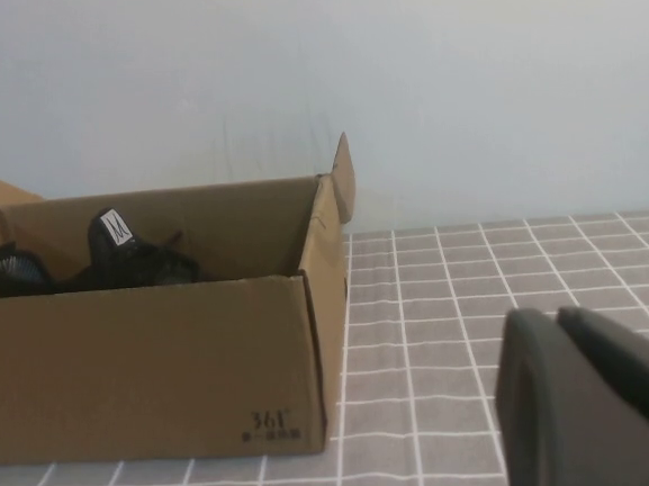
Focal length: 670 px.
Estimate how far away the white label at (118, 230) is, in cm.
53.2
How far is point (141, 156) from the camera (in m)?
0.798
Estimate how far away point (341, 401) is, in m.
0.481
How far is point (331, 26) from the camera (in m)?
0.718
